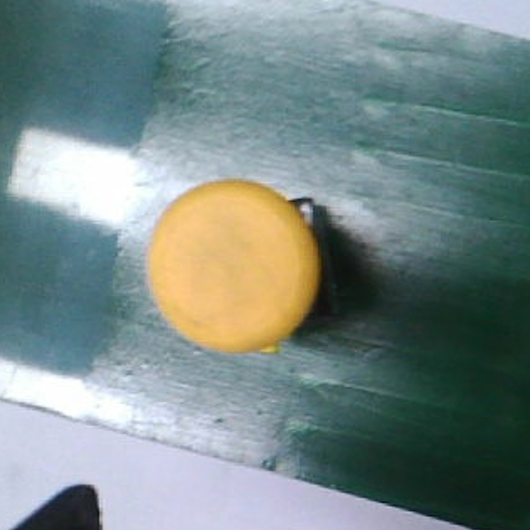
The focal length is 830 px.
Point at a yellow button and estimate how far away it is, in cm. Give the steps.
Position in the image: (238, 266)
Edges: (241, 180), (241, 352)
Apparent size = 352 - 180 = 172 px
True size ≈ 3.7 cm
Depth = focal length · true size / apparent size = 830 · 3.7 / 172 = 17.9 cm
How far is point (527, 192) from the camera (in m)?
0.246
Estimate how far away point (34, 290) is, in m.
0.256
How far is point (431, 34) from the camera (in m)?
0.246
